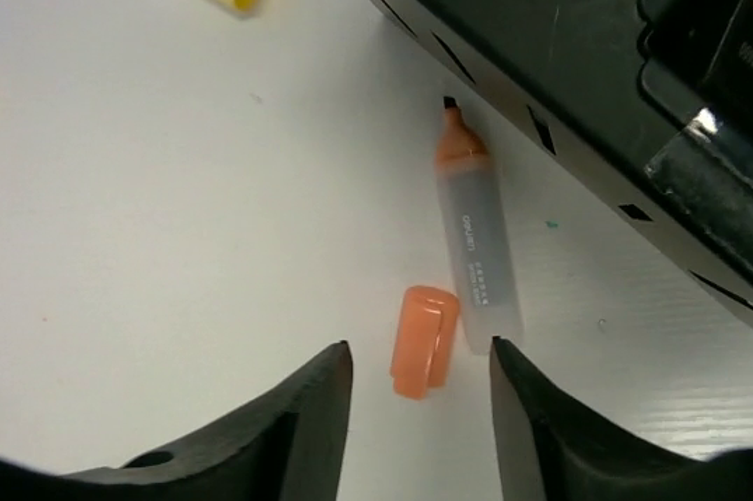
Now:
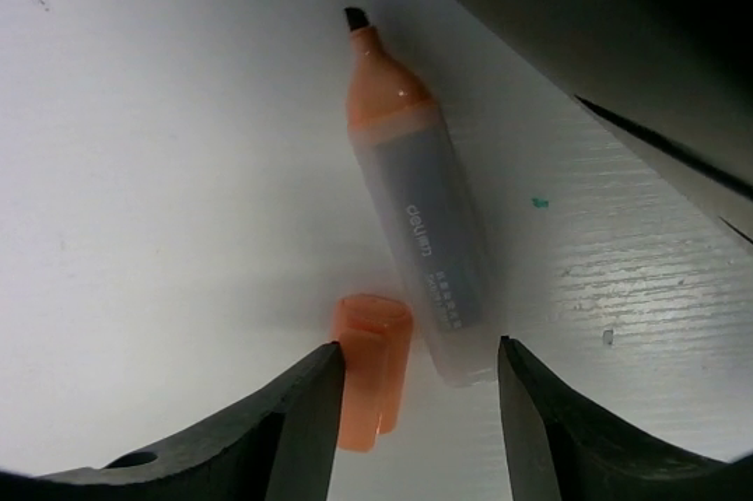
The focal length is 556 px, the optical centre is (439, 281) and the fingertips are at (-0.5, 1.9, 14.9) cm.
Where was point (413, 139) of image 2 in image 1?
[472, 175]
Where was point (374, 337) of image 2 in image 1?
[428, 307]
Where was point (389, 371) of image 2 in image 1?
[439, 339]
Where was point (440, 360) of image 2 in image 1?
[469, 330]
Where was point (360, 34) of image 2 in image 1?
[450, 110]
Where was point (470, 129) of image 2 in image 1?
[510, 175]
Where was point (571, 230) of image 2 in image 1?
[572, 244]
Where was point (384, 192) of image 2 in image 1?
[449, 208]
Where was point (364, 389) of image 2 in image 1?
[418, 352]
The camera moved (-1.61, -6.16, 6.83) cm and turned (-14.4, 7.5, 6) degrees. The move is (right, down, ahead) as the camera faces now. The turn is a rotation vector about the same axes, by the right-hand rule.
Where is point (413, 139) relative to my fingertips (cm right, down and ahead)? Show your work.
Same point in image 1: (472, 175)
Lens distortion: small
With the camera's turn undone = (472, 175) rotated by (14.4, -7.5, -6) degrees = (378, 20)
Shift in y = 20 − 139 = -119 px
Pixels from centre = 20 − 281 = -261 px
Depth = (focal length × move down − pixels from centre × move ahead) ÷ shift = (556 × (-6.16) − (-261) × 6.83) ÷ (-119) = (-3424.96 − (-1782.63)) ÷ (-119) = -1642.33 ÷ (-119) = 13.8 cm
Right of the camera = (x − centre x) × depth ÷ focal length = (413 − 439) × 13.8 ÷ 556 = -0.6 cm
Down from the camera = (y − centre y) × depth ÷ focal length = (139 − 281) × 13.8 ÷ 556 = -3.5 cm
From the fingertips = (right, down, depth) − fingertips = (-0.6, -3.5, 13.8) − (-0.5, 1.9, 14.9) = (-0.1, -5.4, -1.1) cm
Between the fingers? no
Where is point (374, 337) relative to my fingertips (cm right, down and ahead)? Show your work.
Same point in image 1: (428, 307)
Lens distortion: small
With the camera's turn undone = (428, 307) rotated by (14.4, -7.5, -6) degrees = (349, 170)
Shift in y = 170 − 337 = -167 px
Pixels from centre = 170 − 281 = -111 px
Depth = (focal length × move down − pixels from centre × move ahead) ÷ shift = (556 × (-6.16) − (-111) × 6.83) ÷ (-167) = (-3424.96 − (-758.13)) ÷ (-167) = -2666.83 ÷ (-167) = 16.0 cm
Right of the camera = (x − centre x) × depth ÷ focal length = (374 − 439) × 16.0 ÷ 556 = -1.9 cm
Down from the camera = (y − centre y) × depth ÷ focal length = (337 − 281) × 16.0 ÷ 556 = 1.6 cm
From the fingertips = (right, down, depth) − fingertips = (-1.9, 1.6, 16.0) − (-0.5, 1.9, 14.9) = (-1.4, -0.3, 1.1) cm
Between the fingers? maybe
